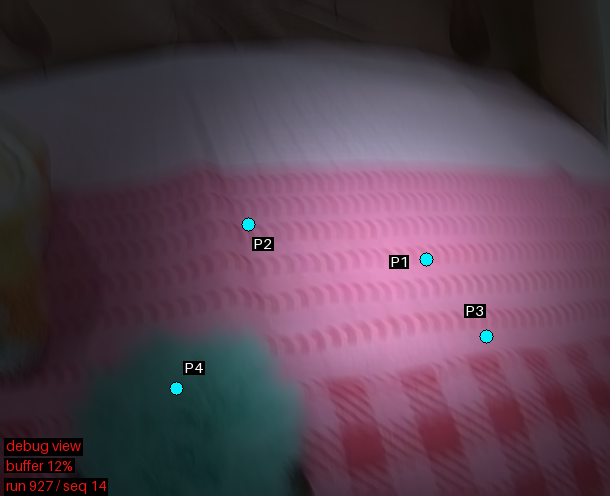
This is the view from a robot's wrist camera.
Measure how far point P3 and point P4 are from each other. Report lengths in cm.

Best guess: 11.4 cm.

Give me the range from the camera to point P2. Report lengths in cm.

About 20.4 cm.

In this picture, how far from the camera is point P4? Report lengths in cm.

Close to 11.4 cm.

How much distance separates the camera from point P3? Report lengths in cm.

Around 16.8 cm.

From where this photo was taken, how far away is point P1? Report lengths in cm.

About 20.0 cm from the camera.

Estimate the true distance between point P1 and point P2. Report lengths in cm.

Close to 7.6 cm.

